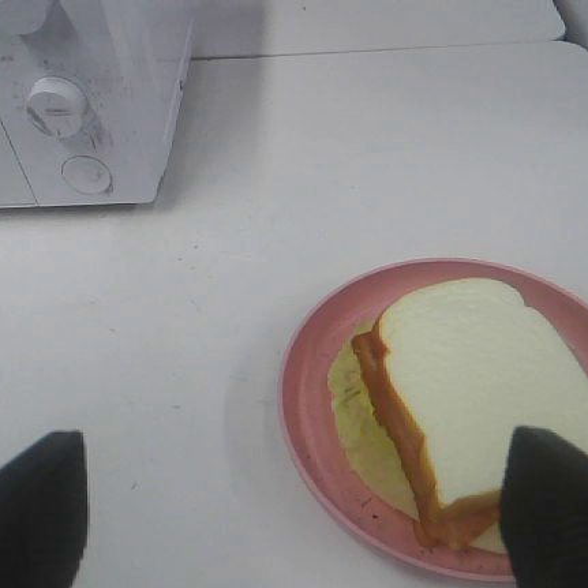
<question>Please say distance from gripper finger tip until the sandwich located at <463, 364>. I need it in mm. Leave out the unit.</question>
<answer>271</answer>
